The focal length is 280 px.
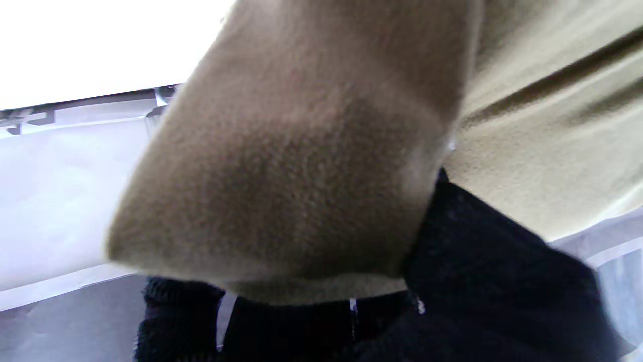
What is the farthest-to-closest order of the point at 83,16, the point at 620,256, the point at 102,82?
1. the point at 620,256
2. the point at 102,82
3. the point at 83,16

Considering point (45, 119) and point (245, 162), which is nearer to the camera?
point (245, 162)

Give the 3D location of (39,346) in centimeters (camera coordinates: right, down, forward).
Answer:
(-47.3, 27.9, 46.0)

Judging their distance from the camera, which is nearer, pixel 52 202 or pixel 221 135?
pixel 221 135

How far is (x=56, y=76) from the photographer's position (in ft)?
1.253

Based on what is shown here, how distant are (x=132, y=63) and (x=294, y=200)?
0.447m

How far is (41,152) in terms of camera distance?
18.79 inches

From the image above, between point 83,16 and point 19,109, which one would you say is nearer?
point 83,16

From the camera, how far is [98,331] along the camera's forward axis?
1.603 ft

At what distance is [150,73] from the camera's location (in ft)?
1.435

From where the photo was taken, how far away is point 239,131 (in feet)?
0.233

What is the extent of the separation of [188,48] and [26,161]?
1.217 feet

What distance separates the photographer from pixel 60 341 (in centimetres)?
47.1

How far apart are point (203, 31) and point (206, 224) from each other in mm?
363

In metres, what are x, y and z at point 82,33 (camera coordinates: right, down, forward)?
(-0.257, -0.169, 0.301)

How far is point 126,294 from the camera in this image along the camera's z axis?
0.504 m

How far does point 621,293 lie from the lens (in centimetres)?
82.5

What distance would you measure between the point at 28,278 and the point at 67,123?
0.905 feet

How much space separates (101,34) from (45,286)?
0.444m

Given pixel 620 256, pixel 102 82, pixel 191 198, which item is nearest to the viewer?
pixel 191 198

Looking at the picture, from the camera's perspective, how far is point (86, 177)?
496mm

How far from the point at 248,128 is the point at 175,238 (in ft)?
0.109

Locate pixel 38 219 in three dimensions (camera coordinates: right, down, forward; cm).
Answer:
(-48.2, 6.1, 47.3)
